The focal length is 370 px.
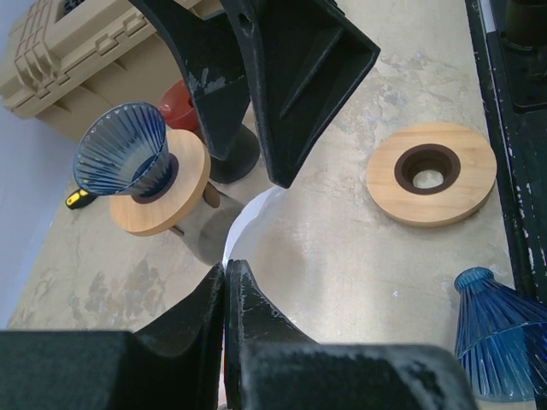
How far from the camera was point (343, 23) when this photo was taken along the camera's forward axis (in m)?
0.168

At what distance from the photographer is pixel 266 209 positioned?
0.168 m

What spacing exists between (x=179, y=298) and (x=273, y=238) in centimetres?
14.2

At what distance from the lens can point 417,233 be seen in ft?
1.237

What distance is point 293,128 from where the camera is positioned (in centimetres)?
18.8

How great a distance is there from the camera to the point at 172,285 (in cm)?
47.1

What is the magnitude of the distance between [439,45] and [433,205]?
0.812 feet

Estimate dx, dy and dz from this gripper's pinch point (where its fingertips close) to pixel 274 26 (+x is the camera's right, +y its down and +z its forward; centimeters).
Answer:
(1.7, -10.7, 1.9)

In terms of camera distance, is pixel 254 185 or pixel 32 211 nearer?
pixel 254 185

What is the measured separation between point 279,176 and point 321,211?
0.820 ft

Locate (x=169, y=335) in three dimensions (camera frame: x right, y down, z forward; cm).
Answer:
(-2.2, 2.7, 7.5)

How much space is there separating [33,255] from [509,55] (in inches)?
30.86

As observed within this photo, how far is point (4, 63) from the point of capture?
0.521 m

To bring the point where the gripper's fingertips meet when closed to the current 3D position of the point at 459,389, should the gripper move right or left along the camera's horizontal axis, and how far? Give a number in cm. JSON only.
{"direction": "right", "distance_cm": 3.3}

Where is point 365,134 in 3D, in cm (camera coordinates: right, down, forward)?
(11.3, -8.7, 46.3)

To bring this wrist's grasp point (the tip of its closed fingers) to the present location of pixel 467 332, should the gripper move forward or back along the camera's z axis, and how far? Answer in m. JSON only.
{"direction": "forward", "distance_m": 0.128}

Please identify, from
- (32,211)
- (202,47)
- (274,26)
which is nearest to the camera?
(274,26)

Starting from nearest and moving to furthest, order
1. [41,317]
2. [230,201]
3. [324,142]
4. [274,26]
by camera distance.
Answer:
[274,26]
[230,201]
[324,142]
[41,317]

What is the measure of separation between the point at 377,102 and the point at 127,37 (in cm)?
34.8

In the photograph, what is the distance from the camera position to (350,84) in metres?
0.182

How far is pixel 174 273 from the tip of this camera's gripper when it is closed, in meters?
0.357

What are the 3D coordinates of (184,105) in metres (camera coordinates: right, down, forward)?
(-0.117, -0.130, 0.474)

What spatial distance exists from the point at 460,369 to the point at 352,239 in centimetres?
37.6

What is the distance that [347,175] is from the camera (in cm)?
44.5

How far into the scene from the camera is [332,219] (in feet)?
1.392

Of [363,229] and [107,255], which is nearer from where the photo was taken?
[363,229]

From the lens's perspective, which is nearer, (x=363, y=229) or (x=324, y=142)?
(x=363, y=229)
